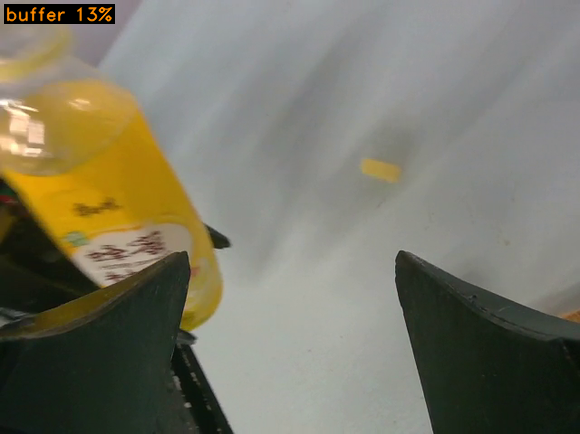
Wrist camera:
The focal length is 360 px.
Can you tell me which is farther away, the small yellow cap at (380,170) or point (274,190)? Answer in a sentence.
From the camera's viewpoint, the farther of the small yellow cap at (380,170) and point (274,190) is point (274,190).
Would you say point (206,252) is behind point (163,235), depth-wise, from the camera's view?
yes
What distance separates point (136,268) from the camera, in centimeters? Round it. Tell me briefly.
Point (136,268) appears at a camera distance of 16 cm.
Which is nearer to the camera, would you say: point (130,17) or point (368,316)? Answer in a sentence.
Between point (368,316) and point (130,17), the nearer to the camera turns out to be point (368,316).
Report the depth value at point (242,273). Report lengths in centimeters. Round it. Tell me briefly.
The camera sees point (242,273) at a depth of 34 cm.
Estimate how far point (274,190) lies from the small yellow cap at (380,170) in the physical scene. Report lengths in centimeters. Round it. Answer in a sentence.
Measured in 3D, the distance from the small yellow cap at (380,170) to point (274,190) is 10 cm.
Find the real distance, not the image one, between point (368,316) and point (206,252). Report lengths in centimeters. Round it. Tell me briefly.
Between point (368,316) and point (206,252), the distance is 14 cm.
